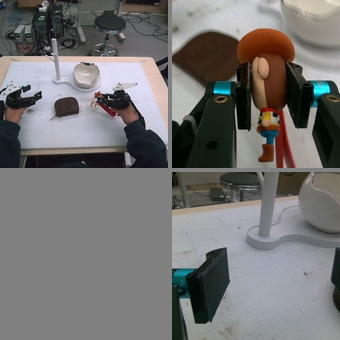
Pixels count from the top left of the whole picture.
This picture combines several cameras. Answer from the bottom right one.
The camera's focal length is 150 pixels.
Checking point <308, 289> against the bowl at <335, 203>, the farther from the camera turns out to be the bowl at <335, 203>.
Checking point <173, 231> against point <297, 303>, the farther from the camera turns out to be point <173, 231>.
Checking point <254, 252> against point <178, 193>, the farther from the camera turns out to be point <178, 193>.
The estimated distance from point <254, 252> to the bowl at <335, 203> is 15.0 centimetres.
Point <173, 191> lies at roughly 186.9 centimetres from the camera.
From where the picture was taken, point <213, 200> is about 198.6 centimetres away.
Between point <213, 200> and point <308, 289>, the distance is 203.5 centimetres.
